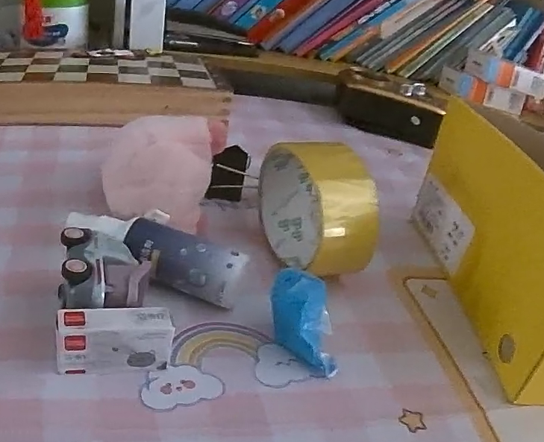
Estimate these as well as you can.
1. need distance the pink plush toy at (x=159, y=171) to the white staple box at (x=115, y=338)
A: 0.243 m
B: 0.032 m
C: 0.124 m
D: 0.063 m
C
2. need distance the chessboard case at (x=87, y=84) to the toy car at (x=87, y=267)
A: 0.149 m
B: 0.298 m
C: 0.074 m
B
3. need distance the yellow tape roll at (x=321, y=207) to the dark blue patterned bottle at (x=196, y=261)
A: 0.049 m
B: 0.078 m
B
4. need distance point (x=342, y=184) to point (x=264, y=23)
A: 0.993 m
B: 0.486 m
B
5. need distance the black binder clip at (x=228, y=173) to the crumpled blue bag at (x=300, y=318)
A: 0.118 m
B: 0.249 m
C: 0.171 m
C
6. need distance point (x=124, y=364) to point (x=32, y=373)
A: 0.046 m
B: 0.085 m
A
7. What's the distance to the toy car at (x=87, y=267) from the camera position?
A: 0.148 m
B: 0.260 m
B
